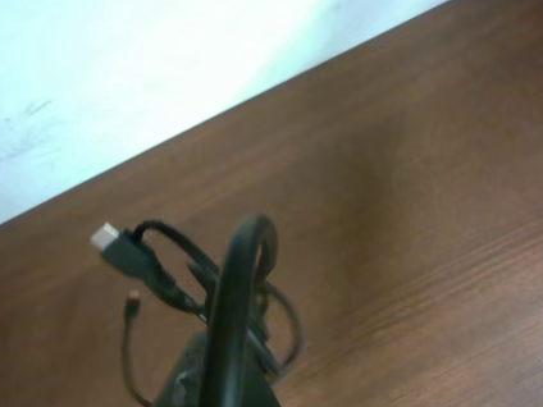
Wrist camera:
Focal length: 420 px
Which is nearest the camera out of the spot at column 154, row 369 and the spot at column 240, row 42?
the spot at column 154, row 369
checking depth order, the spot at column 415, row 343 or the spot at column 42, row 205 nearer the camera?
the spot at column 415, row 343
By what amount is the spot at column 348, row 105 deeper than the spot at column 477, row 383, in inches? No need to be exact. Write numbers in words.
eight inches
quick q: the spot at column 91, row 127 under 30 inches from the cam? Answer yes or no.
yes
